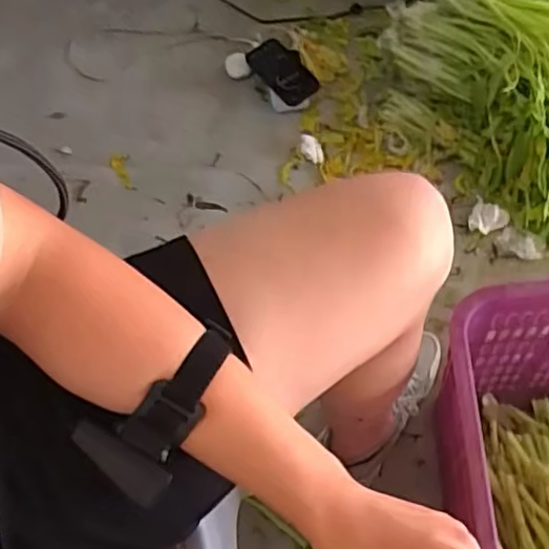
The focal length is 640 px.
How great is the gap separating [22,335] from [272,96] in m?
0.935

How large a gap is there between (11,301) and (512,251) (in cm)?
86.6

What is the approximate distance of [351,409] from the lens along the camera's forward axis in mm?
675

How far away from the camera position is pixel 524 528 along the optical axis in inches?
28.37

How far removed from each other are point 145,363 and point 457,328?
34.8cm

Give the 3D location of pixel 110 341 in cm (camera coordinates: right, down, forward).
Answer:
(-9.8, 4.2, 39.9)

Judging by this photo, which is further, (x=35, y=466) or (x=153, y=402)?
(x=35, y=466)

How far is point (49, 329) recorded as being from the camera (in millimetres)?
396

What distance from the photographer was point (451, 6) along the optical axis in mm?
1046

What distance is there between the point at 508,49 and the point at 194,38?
0.617 metres

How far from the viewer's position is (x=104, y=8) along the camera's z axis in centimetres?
147.5

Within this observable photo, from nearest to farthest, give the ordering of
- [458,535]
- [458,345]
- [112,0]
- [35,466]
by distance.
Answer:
[458,535] → [35,466] → [458,345] → [112,0]

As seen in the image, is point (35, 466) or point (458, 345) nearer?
point (35, 466)

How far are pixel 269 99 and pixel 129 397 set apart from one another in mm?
948

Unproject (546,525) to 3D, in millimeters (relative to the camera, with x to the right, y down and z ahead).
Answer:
(315, 291, 697)

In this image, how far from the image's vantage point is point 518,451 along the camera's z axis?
776mm

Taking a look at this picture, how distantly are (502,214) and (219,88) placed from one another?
1.933ft

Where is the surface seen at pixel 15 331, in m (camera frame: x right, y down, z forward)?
(-0.158, 0.037, 0.412)

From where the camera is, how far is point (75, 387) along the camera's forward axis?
0.419 m

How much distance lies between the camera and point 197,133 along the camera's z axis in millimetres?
1281

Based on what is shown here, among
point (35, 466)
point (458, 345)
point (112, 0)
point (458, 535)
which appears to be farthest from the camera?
point (112, 0)

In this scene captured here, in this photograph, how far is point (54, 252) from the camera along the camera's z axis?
40.9 centimetres

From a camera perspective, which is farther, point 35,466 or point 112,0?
point 112,0
